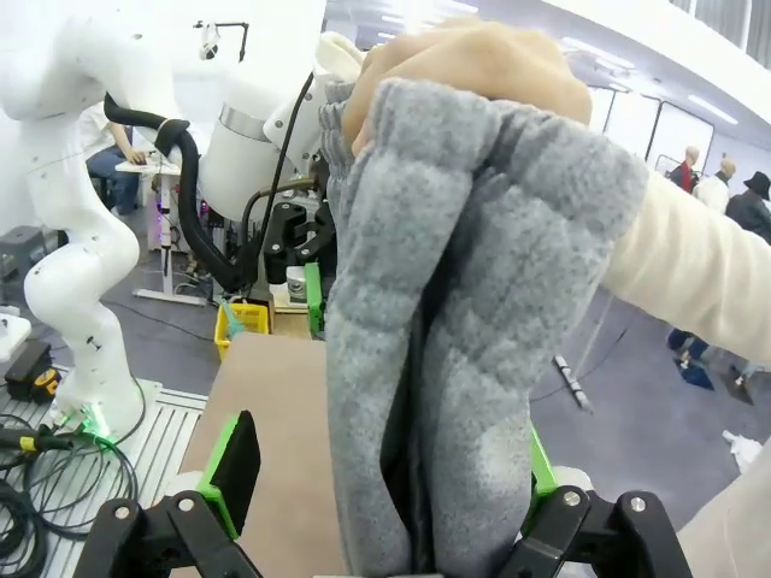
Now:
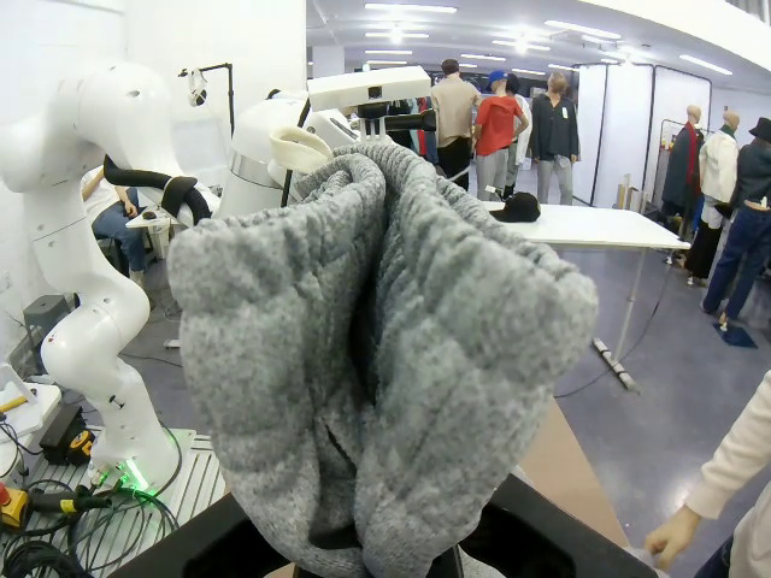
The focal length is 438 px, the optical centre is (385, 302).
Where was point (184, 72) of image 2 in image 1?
[200, 24]
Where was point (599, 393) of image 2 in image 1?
[554, 406]
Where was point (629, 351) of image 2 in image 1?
[588, 371]
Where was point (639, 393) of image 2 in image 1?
[592, 412]
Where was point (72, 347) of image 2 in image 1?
[57, 282]
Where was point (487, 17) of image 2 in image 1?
[506, 23]
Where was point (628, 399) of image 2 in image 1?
[580, 416]
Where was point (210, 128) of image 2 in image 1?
[212, 83]
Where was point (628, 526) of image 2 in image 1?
hidden
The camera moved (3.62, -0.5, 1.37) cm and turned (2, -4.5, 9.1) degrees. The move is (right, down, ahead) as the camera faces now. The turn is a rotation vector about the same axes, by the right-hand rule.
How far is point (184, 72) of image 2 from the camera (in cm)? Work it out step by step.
In image 1: (200, 24)
Lens distortion: too large to triangulate
Depth by eye ≈ 212.6 cm
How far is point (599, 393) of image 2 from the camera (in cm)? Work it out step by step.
In image 1: (554, 406)
Lens distortion: too large to triangulate
Depth by eye ≈ 212.2 cm
